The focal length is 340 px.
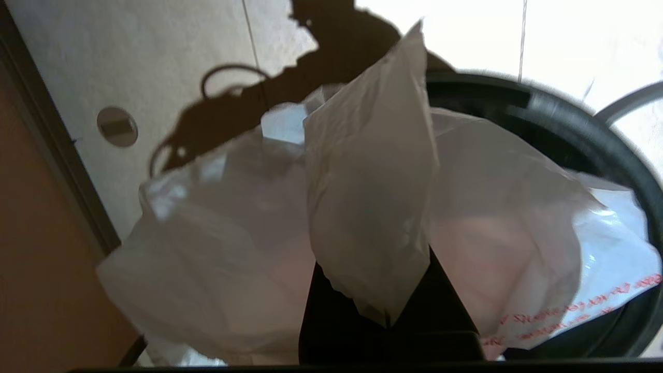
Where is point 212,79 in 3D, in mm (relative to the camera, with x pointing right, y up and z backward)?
(-149, 144, -425)

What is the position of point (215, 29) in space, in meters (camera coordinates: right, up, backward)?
(-0.136, 0.194, -0.399)

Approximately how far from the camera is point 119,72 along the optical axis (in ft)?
1.431

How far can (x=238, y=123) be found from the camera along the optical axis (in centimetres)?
44.5

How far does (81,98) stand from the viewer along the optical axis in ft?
1.506

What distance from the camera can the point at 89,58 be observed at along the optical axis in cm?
43.3

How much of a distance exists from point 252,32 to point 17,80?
32.0 centimetres

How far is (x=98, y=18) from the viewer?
0.410m

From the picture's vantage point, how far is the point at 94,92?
45.3 cm

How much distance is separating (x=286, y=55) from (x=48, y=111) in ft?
1.137

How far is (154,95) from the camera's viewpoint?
0.443m

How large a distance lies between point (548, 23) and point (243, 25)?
1.108ft

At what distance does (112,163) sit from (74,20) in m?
0.188

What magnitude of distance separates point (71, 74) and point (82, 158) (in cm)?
12.1

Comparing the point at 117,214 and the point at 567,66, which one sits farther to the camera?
the point at 117,214

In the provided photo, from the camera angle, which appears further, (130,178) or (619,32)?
(130,178)

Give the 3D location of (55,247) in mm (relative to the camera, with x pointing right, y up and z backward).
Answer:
(-382, -76, -468)

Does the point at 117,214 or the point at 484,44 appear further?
the point at 117,214

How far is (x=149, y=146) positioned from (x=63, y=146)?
126mm

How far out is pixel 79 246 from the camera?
1.639ft

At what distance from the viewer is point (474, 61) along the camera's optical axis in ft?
1.244
